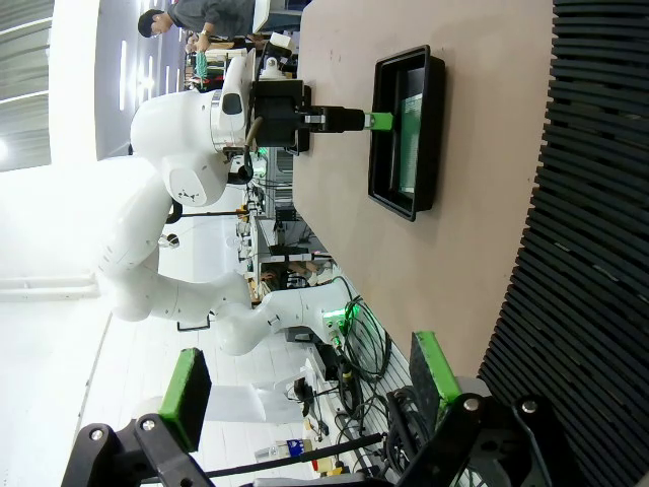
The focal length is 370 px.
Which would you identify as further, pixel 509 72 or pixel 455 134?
pixel 455 134

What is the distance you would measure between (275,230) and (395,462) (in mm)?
2572

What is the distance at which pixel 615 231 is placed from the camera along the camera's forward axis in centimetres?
17.2

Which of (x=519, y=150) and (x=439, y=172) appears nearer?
(x=519, y=150)

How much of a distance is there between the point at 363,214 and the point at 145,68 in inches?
252.72

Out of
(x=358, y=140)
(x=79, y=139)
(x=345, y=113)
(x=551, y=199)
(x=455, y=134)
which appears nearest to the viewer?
(x=551, y=199)

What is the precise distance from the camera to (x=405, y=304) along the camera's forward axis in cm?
48.3

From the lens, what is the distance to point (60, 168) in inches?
134.55

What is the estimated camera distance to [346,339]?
3.415 ft

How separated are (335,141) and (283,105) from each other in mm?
299

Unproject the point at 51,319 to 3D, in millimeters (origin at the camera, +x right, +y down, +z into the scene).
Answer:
(-3331, 805, 3507)

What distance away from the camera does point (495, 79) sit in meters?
0.282

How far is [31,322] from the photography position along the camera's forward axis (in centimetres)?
338.1

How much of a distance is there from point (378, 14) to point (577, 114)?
406 mm

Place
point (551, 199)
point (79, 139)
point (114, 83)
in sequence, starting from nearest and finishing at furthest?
point (551, 199)
point (79, 139)
point (114, 83)

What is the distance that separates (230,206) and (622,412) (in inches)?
118.83

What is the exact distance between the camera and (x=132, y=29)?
4.193 m

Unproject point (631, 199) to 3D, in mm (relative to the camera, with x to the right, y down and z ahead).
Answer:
(185, -32, 166)

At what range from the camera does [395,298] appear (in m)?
0.508

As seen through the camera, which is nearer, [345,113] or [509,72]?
[509,72]

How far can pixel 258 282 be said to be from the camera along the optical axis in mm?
2677

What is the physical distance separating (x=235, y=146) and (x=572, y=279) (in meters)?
0.394

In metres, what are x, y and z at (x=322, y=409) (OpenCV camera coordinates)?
(-0.012, 0.554, 1.218)
